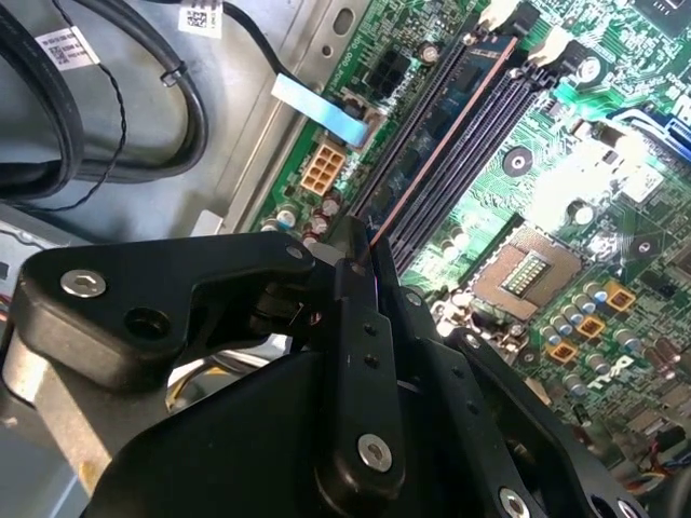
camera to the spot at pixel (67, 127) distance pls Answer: 14.7cm
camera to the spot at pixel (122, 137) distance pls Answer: 16.1cm
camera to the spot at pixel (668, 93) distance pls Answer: 15.8cm
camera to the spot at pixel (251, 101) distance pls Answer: 17.2cm
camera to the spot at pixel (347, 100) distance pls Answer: 15.4cm
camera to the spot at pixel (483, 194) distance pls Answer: 17.7cm
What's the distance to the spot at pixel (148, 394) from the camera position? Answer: 6.8cm
